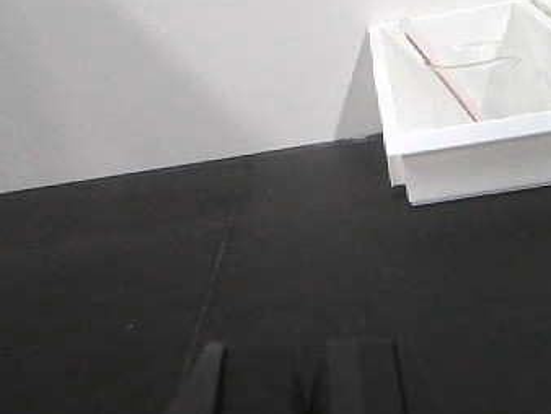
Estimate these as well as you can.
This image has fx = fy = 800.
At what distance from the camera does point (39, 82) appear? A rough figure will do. 85cm.
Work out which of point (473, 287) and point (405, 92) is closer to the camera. Point (473, 287).
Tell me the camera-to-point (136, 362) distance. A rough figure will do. 51cm.
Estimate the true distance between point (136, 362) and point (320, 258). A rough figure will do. 16cm.
